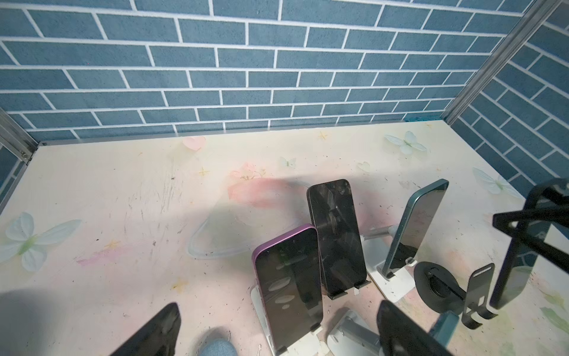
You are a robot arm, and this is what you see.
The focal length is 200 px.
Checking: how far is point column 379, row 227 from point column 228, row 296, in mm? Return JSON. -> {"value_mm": 314}
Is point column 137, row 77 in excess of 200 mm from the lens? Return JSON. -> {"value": true}
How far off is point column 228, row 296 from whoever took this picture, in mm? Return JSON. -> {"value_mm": 313}
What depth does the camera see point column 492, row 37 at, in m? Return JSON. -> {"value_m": 0.525}
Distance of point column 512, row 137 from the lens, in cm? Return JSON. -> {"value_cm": 56.0}
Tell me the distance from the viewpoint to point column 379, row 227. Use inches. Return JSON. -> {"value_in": 16.1}
